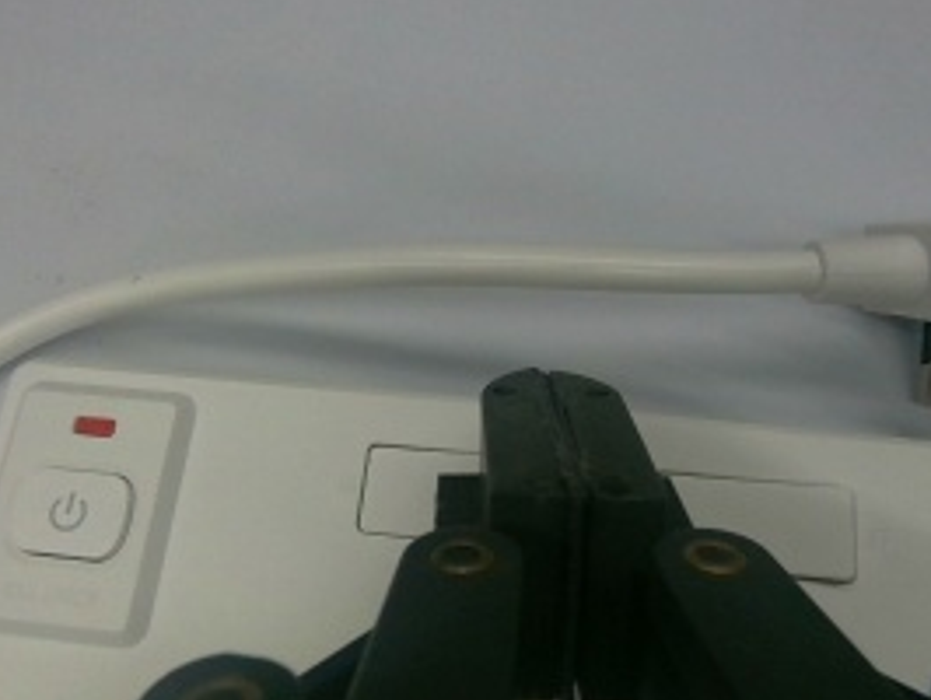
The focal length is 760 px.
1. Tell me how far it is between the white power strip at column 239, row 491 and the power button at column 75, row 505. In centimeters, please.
2.5 centimeters or so.
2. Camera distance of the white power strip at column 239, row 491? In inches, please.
4.6 inches.
